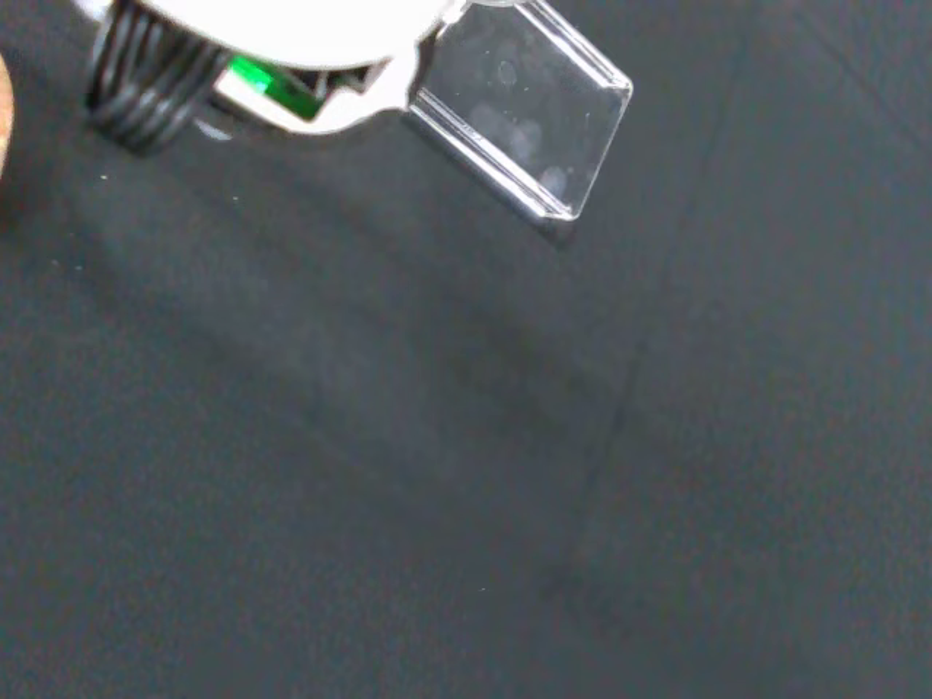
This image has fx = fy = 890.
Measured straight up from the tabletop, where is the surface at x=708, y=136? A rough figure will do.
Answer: approximately 0 centimetres
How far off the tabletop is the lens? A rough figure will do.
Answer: approximately 29 centimetres
